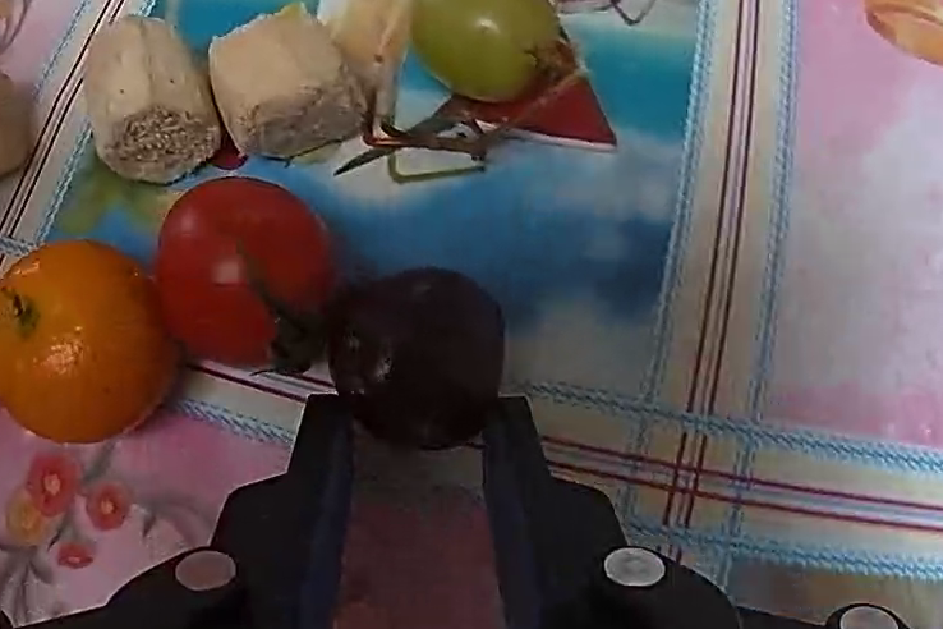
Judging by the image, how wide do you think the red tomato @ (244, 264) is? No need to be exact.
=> 3 cm
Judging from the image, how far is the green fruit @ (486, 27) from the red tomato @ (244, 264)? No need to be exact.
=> 6 cm
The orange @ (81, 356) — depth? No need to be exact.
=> 11 cm
